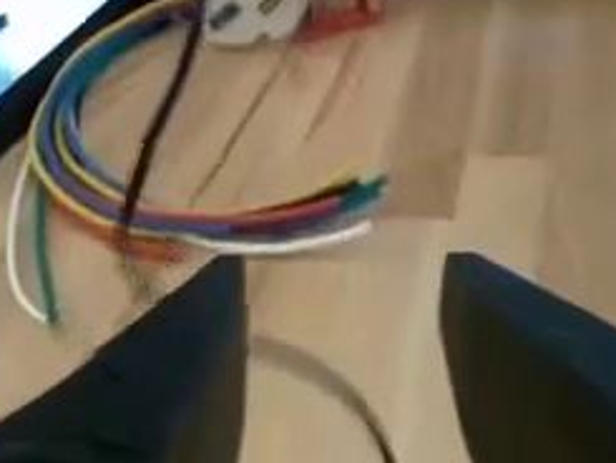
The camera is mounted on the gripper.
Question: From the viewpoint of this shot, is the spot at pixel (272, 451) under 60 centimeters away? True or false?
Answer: true

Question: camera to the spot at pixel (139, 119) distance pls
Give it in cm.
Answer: The depth is 49.0 centimeters.

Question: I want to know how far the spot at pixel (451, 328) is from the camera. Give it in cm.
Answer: Approximately 10.2 centimeters.

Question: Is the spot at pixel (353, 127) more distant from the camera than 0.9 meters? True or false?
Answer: false

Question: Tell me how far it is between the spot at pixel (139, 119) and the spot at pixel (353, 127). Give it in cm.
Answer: My estimate is 13.6 centimeters.

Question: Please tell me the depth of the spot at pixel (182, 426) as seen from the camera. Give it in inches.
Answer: I'd estimate 2.6 inches.

